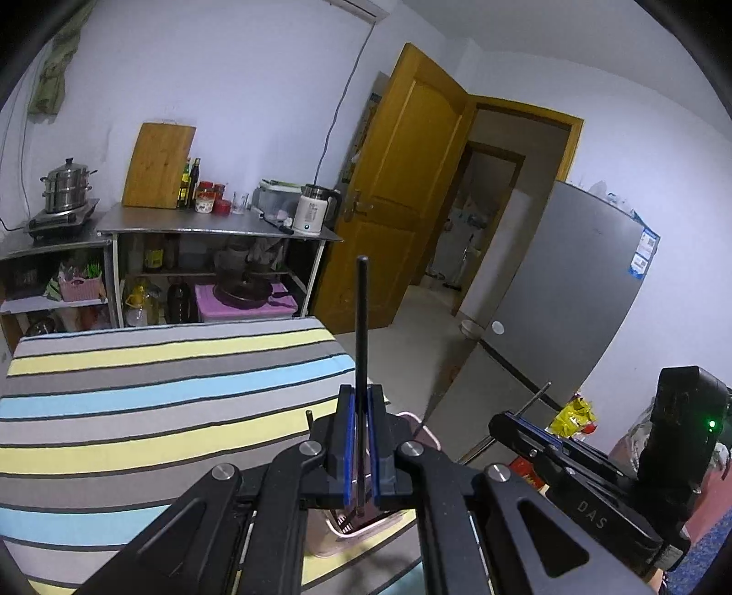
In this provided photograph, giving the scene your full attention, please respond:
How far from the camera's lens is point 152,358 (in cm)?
40.5

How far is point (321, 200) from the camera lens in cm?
124.9

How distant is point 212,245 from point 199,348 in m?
1.122

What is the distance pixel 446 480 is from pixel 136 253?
1.558 metres

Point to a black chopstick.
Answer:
[363,320]

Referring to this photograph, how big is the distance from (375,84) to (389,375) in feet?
6.429

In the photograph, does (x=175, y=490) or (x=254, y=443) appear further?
(x=254, y=443)

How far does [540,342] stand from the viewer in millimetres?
951

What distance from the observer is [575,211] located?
30.83 inches

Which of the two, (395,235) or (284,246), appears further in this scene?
(395,235)

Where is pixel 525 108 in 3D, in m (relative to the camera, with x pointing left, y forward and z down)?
(-1.037, 1.177, -1.350)

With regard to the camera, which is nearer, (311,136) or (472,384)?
(472,384)

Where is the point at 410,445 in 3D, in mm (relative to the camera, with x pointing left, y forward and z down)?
(-15, 81, 39)

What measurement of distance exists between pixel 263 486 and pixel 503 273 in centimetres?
307.3

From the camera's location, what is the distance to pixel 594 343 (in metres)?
0.781

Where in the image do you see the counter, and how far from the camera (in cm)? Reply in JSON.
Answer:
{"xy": [136, 412], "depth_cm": 30.6}

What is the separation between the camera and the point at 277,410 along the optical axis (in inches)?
16.93

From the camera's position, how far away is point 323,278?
1.649 metres

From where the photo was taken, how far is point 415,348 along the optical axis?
221.4cm
